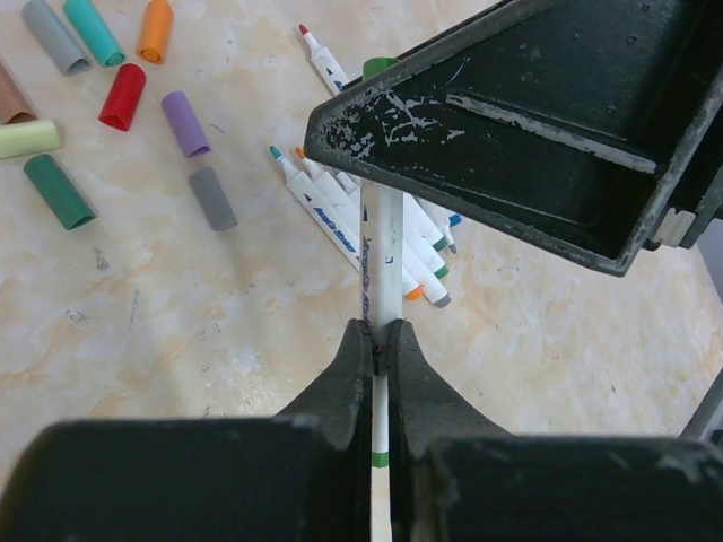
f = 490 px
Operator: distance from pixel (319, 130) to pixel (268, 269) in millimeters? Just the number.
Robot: 147
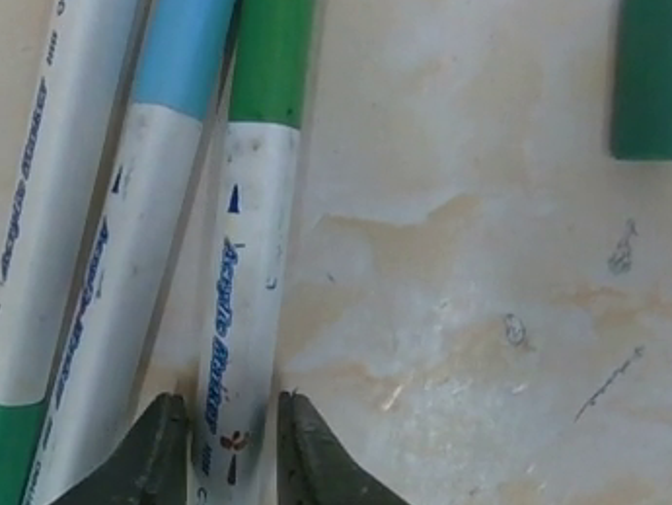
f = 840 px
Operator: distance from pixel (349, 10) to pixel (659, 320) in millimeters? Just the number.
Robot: 82
